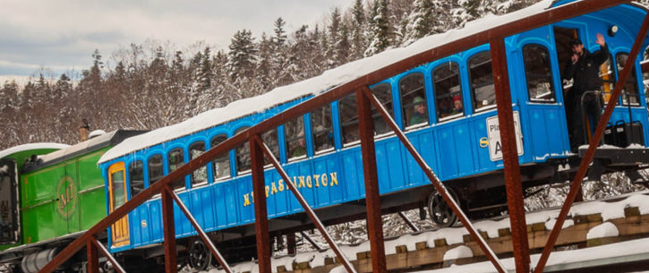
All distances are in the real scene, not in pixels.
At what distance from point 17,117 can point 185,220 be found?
57.0 m

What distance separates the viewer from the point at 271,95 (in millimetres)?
12832

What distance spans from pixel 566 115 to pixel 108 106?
156 feet

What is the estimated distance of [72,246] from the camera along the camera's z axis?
8.93m

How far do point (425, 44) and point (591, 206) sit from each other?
3.98 meters

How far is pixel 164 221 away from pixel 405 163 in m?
3.65

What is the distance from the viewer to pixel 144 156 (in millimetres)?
14989

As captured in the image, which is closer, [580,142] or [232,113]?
[580,142]

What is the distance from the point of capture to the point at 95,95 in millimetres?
61849

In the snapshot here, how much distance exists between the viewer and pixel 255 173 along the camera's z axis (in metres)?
7.01

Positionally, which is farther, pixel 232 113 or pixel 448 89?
pixel 232 113

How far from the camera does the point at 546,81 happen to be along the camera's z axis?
9578 millimetres

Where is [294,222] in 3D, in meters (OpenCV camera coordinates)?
(-0.48, 1.36, 12.46)

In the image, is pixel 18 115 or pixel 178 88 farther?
pixel 18 115

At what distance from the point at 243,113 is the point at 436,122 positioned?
4.01 meters

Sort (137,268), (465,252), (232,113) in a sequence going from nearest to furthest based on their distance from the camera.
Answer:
(465,252)
(232,113)
(137,268)

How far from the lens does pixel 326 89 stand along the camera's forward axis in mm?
11491

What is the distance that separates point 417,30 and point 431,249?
26030mm

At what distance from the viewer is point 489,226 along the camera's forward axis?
799 cm

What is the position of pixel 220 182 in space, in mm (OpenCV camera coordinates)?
(-1767, 777, 13435)

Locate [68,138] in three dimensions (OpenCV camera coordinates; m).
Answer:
(-18.31, 0.13, 56.61)

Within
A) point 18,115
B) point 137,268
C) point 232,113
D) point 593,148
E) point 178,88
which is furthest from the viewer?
point 18,115

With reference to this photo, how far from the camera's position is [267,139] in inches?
501
